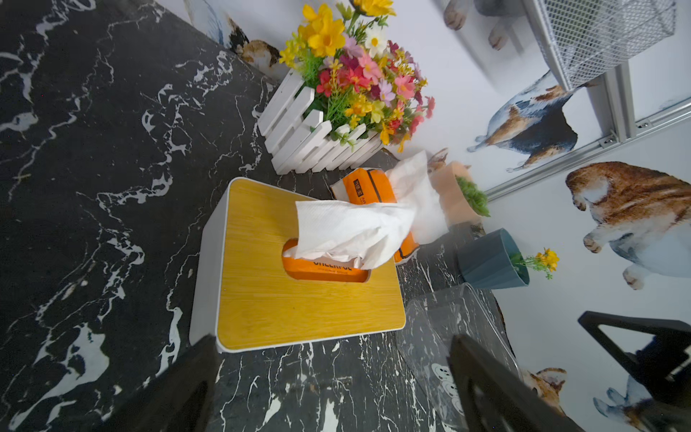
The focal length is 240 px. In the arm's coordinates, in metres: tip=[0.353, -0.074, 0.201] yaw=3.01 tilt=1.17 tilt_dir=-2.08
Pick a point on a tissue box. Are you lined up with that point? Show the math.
Tissue box: at (363, 186)
Where the gripper would land if lowered vertically: (240, 358)
Error right in the image ≈ 0.161 m
Error up in the image ≈ 0.228 m
Image right, in the arm's axes = (cos(yaw), sin(yaw)) = (cos(3.01), sin(3.01)) = (-0.991, 0.131)
Image up, in the arm's axes = (-sin(yaw), cos(yaw)) = (-0.131, -0.991)
Move = error right * image right + error up * image up = 0.161 * (-0.991, 0.131) + 0.228 * (-0.131, -0.991) = (-0.189, -0.205) m
Goal = tip + move = (0.353, -0.074) + (-0.189, -0.205) = (0.164, -0.279) m
Length of the move = sqrt((-0.189)^2 + (-0.205)^2) = 0.279 m
Lined up (within 0.02 m)? 0.279 >= 0.02, so no
